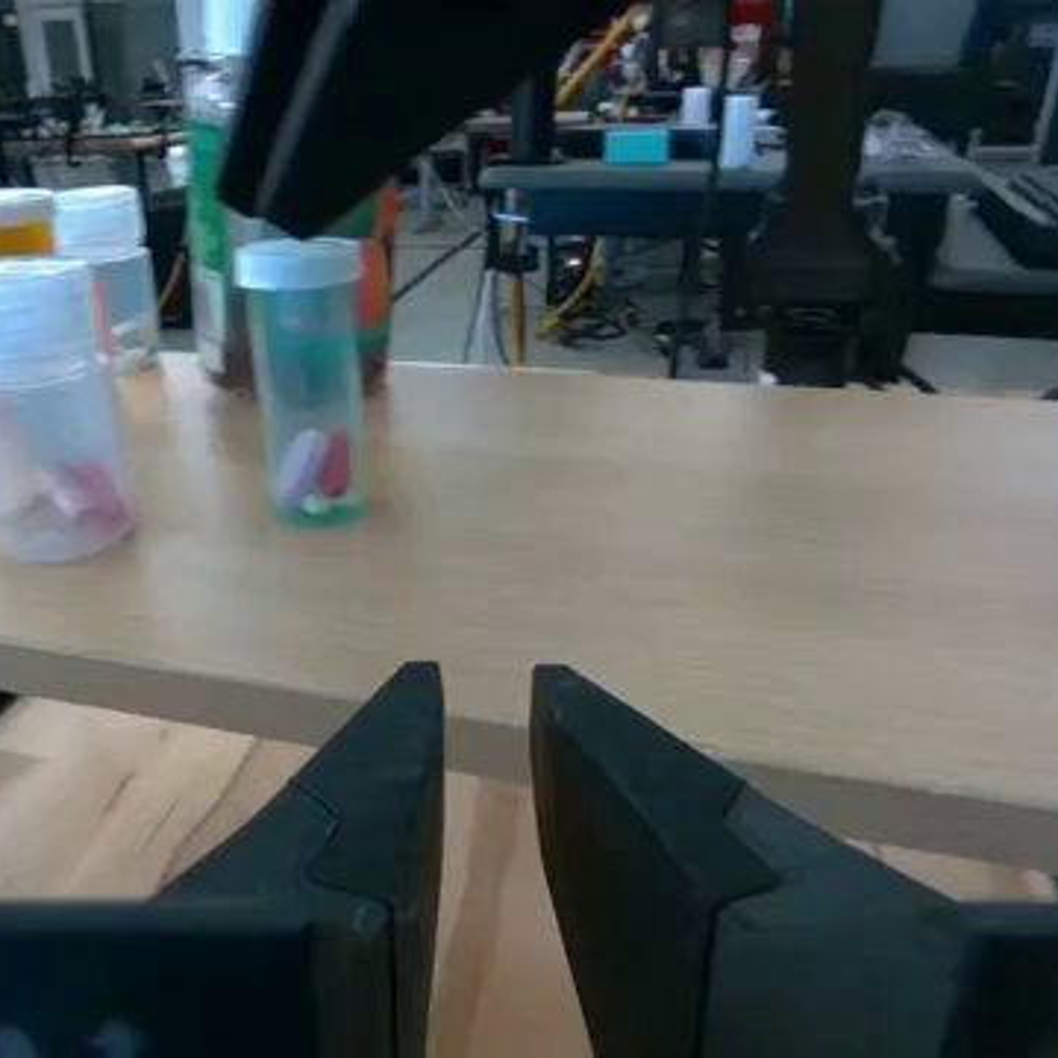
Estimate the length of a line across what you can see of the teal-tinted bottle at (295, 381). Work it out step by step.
True size ≈ 2.3 cm
Opposite edges: (257, 383), (359, 380)
Apparent size = √((359 − 257)² + (383 − 380)²) = 102 px
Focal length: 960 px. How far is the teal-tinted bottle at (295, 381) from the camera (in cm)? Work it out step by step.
Depth = focal length × true size ÷ apparent size = 960 × 2.3 ÷ 102 = 21.6 cm
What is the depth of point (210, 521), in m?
0.225
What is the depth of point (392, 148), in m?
0.178
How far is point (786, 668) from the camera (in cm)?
16.3
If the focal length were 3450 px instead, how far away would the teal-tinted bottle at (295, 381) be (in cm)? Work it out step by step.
Depth = focal length × true size ÷ apparent size = 3450 × 2.3 ÷ 102 = 77.8 cm
